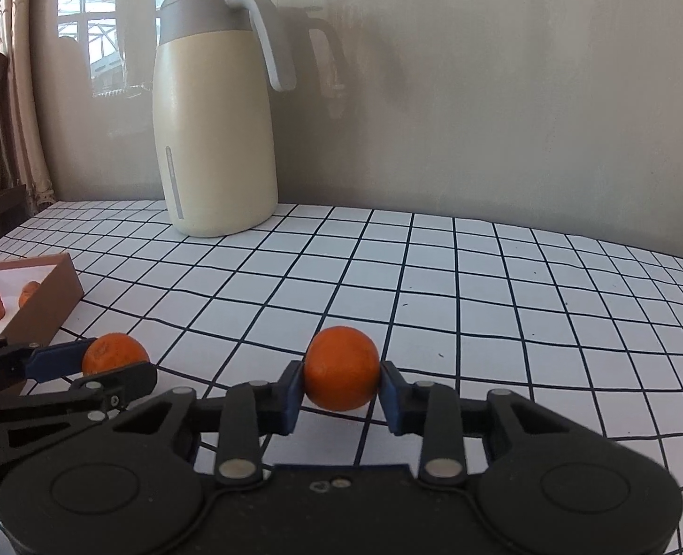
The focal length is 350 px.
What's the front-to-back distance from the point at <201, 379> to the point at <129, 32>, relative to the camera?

Something like 0.184 m.

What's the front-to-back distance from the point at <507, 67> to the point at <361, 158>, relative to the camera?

Something like 0.105 m.

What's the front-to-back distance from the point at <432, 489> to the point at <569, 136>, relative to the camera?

Something like 0.277 m.

